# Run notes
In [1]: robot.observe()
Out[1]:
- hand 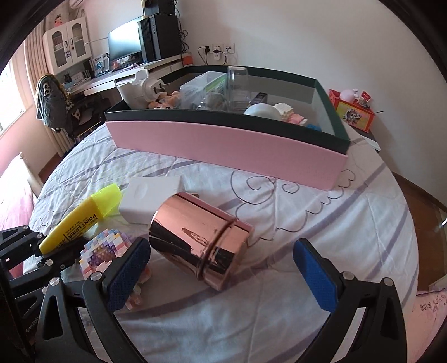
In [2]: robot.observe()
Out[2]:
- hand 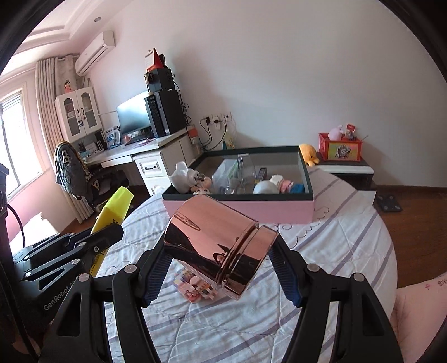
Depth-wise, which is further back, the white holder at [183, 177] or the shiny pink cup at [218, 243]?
the white holder

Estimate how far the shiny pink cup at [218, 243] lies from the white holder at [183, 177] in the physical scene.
about 11.0in

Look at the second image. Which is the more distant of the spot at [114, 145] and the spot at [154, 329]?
the spot at [114, 145]

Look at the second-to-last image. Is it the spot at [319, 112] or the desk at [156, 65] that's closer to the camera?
the spot at [319, 112]

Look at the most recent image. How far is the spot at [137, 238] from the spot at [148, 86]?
about 51.4in

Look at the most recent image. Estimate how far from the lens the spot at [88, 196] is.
about 55.1in

